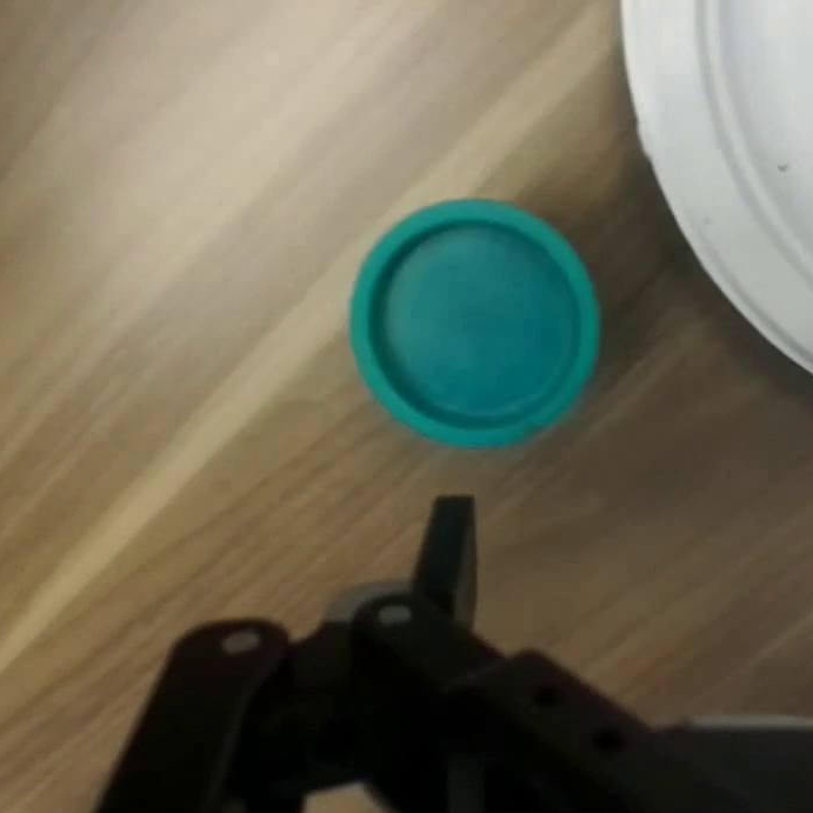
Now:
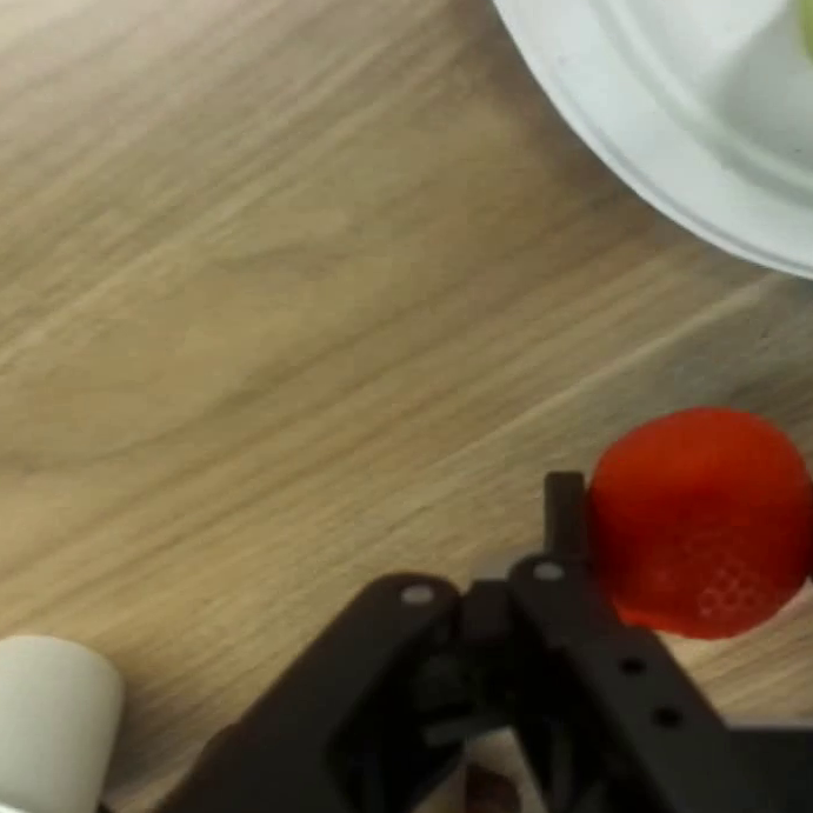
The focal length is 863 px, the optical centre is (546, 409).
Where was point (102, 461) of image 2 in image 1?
hidden
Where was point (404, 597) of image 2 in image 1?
on the gripper
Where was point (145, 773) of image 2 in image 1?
out of view
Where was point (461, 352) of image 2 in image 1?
[707, 598]
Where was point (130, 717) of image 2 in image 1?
out of view
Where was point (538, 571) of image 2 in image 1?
on the gripper
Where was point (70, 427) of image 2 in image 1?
hidden
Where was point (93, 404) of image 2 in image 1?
hidden
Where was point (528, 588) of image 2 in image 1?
on the gripper
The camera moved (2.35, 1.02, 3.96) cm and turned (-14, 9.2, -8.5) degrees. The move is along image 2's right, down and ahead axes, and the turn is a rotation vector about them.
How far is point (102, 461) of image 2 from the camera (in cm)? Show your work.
In image 1: hidden, so can't triangulate
Estimated depth ≈ 23.4 cm
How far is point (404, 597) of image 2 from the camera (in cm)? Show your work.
In image 1: it moves with the camera, so can't triangulate
Estimated depth ≈ 11.6 cm
